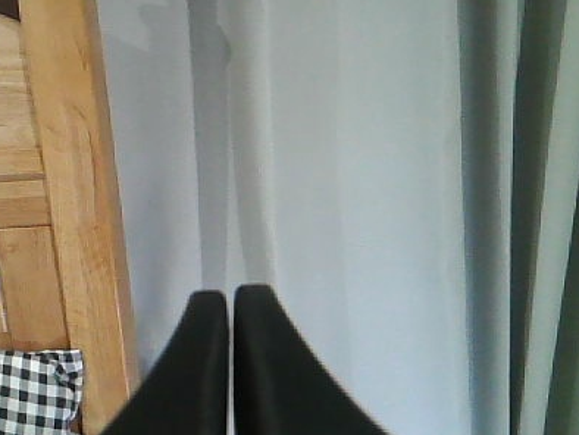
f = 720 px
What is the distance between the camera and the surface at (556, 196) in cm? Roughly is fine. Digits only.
98

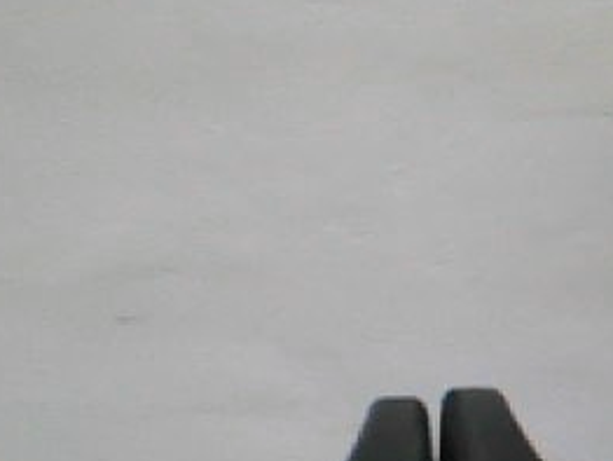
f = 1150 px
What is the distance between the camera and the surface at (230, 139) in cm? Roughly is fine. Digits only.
95

